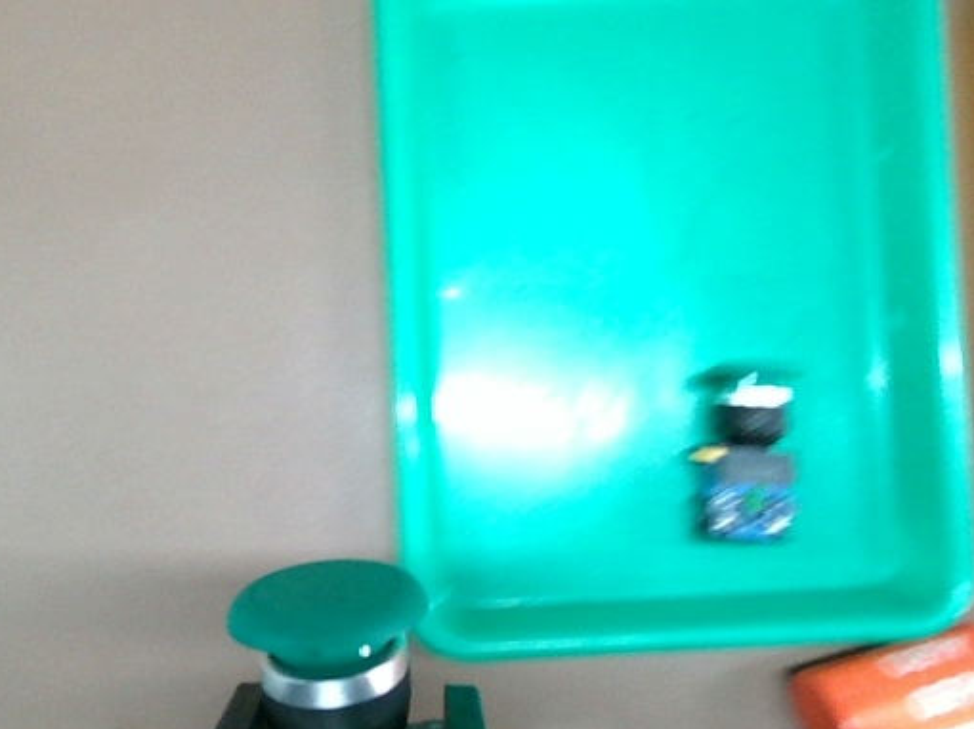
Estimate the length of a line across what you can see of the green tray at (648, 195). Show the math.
Real size ≈ 25.0 cm
Edge pixels: (393, 331), (957, 304)
Apparent size = sqrt((957 - 393)^2 + (331 - 304)^2) = 565 px
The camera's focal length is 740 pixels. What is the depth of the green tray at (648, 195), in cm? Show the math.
Distance = focal length * real size / apparent size = 740 * 25.0 / 565 = 32.7 cm
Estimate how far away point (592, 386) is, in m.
0.345
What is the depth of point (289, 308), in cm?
34.7
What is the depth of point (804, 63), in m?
0.349
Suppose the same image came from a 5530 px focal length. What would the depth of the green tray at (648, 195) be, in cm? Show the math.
Distance = focal length * real size / apparent size = 5530 * 25.0 / 565 = 244.7 cm
